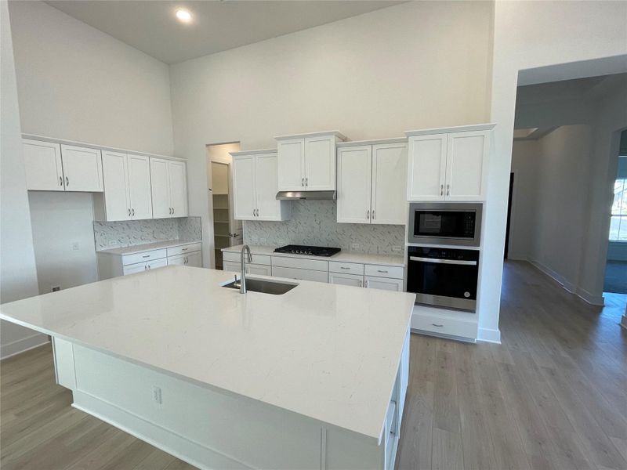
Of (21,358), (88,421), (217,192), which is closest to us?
(88,421)

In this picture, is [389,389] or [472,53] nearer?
[389,389]

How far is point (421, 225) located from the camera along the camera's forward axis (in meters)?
3.12

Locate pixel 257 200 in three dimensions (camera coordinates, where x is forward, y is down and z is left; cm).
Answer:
(422, -50, 82)

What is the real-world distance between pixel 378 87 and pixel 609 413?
3786 millimetres

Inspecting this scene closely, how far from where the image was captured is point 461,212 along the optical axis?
2955 mm

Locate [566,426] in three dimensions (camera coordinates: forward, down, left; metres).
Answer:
(1.95, 1.30, -1.71)

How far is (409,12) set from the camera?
3.45 metres

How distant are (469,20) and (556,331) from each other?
144 inches

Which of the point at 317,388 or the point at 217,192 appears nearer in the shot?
the point at 317,388

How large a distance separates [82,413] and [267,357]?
6.10 feet

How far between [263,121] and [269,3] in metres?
1.43

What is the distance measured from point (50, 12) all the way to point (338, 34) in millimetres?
3549

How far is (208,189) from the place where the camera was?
4984 millimetres

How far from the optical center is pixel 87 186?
3664 millimetres

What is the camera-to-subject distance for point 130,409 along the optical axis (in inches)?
73.3

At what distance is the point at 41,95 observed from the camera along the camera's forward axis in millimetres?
3461

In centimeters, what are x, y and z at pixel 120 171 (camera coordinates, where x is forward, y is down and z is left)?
(405, -90, 272)

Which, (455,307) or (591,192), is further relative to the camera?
(591,192)

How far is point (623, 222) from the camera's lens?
515 centimetres

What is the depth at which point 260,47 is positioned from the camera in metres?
4.32

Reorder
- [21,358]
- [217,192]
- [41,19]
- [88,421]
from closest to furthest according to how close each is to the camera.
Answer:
[88,421], [21,358], [41,19], [217,192]

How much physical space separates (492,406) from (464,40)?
3667 millimetres
